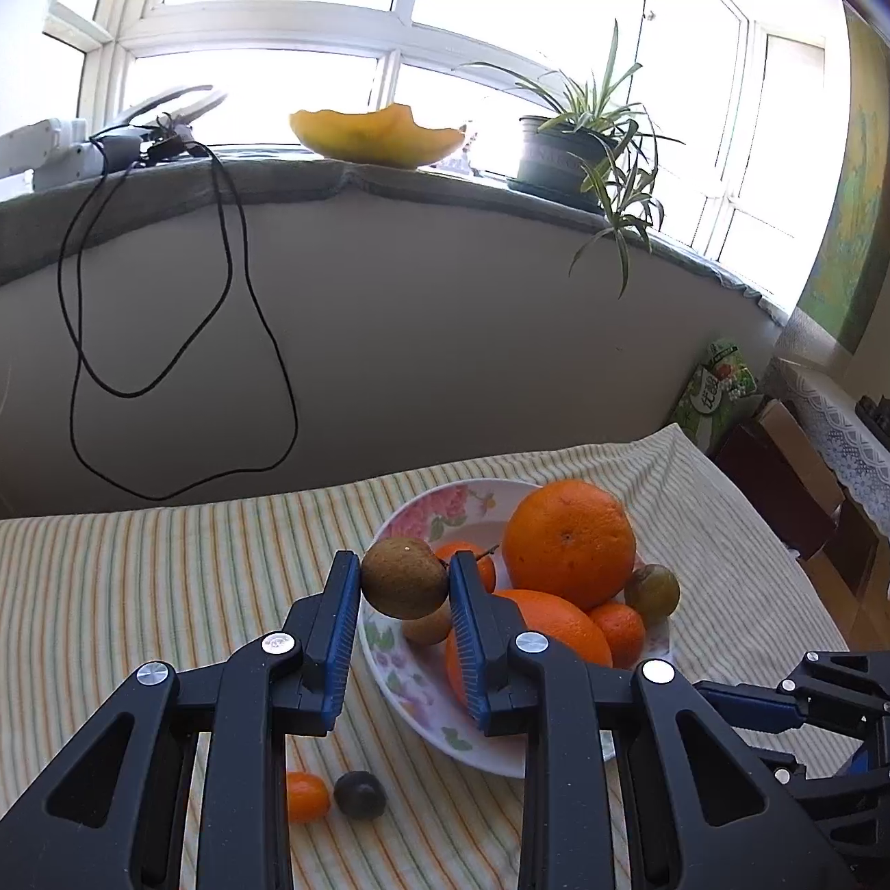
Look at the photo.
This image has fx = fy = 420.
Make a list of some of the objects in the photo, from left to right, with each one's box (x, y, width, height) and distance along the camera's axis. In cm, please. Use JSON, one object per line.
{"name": "orange fruit", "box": [285, 772, 46, 51], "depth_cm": 12.3}
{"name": "yellow bowl", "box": [290, 104, 175, 65], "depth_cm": 29.1}
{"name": "black round fruit", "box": [333, 771, 54, 49], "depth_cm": 12.7}
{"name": "white floral plate", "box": [357, 479, 315, 299], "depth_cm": 16.5}
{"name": "orange fruit", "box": [444, 630, 23, 78], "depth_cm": 15.9}
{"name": "potted green plant", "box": [474, 21, 197, 275], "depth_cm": 33.8}
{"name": "orange fruit", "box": [496, 589, 116, 78], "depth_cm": 15.1}
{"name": "orange fruit", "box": [502, 479, 134, 132], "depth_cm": 19.4}
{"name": "orange fruit", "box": [588, 601, 58, 68], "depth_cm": 17.1}
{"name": "green round fruit", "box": [624, 564, 57, 62], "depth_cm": 18.4}
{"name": "green plastic bag", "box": [670, 339, 87, 115], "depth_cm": 64.3}

